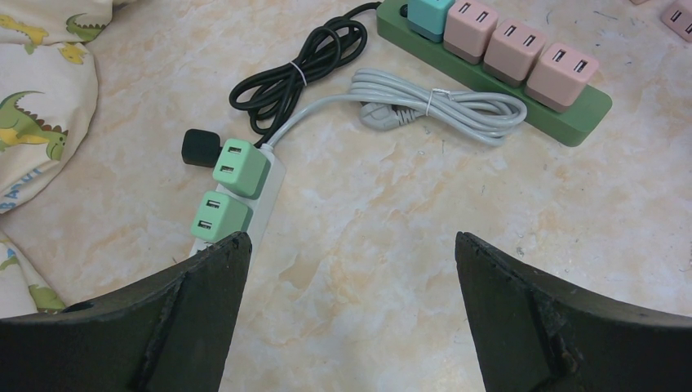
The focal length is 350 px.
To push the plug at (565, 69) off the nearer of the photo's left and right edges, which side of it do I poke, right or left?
Left
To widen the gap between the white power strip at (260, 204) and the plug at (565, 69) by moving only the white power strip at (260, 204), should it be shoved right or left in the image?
Left
